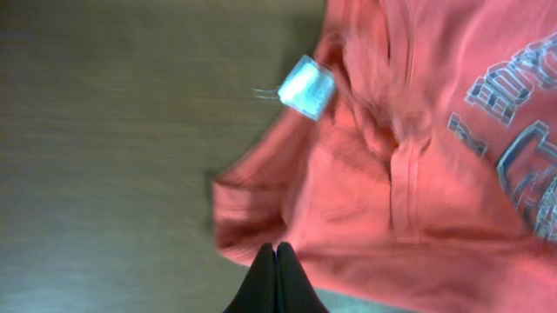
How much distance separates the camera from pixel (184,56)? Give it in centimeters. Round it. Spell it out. twenty centimetres
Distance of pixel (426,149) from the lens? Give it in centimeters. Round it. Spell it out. twenty-one centimetres
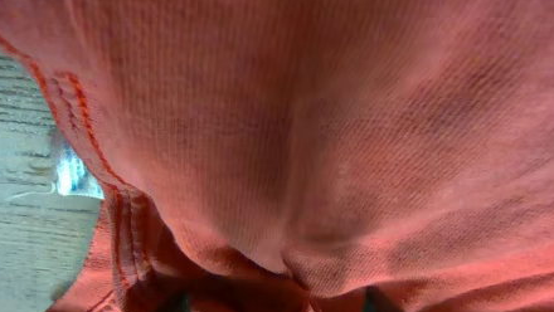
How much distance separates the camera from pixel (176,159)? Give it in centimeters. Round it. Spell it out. six centimetres
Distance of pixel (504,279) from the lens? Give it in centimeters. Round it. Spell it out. eleven centimetres
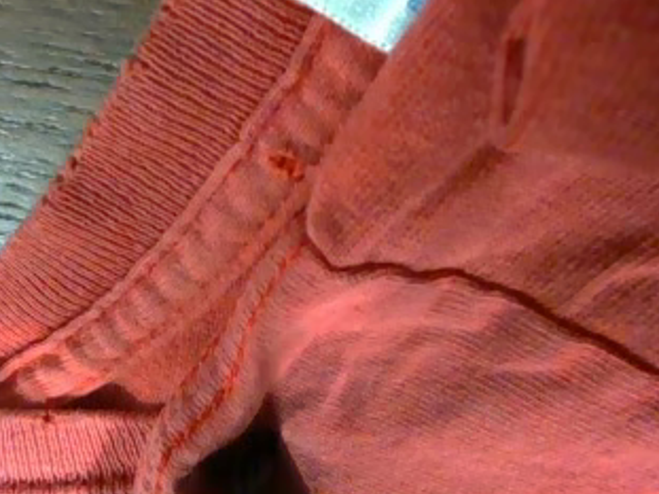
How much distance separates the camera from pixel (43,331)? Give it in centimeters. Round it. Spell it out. nine centimetres
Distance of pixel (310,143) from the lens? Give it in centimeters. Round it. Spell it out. seven centimetres
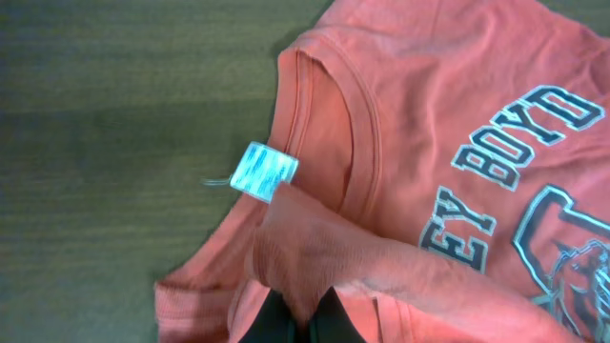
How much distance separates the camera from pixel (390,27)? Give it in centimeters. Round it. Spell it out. twenty-three centimetres
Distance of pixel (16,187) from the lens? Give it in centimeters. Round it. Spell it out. twenty centimetres
